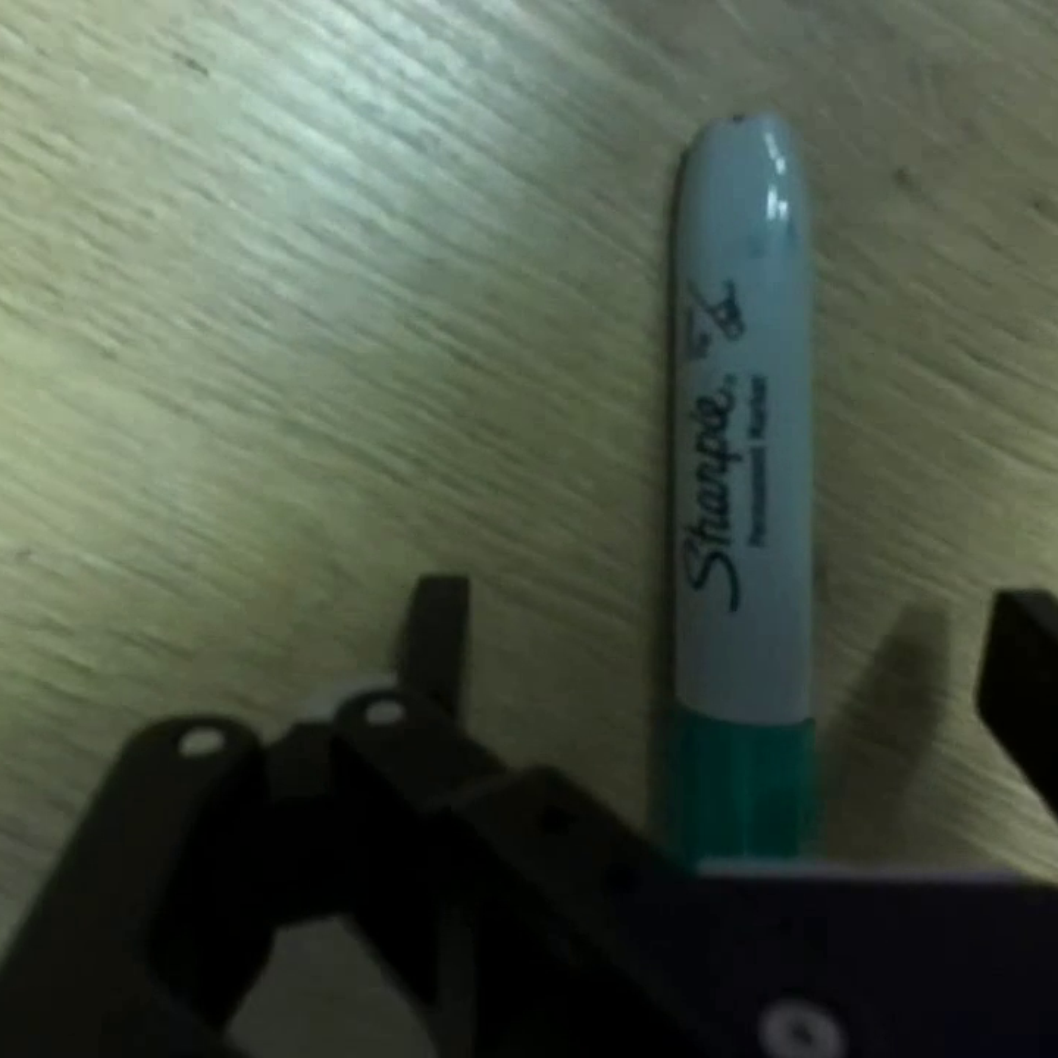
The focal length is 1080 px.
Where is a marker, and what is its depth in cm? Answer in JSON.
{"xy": [742, 795], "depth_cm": 17.0}
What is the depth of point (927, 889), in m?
0.095
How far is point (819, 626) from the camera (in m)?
0.184
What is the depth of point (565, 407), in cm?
17.1
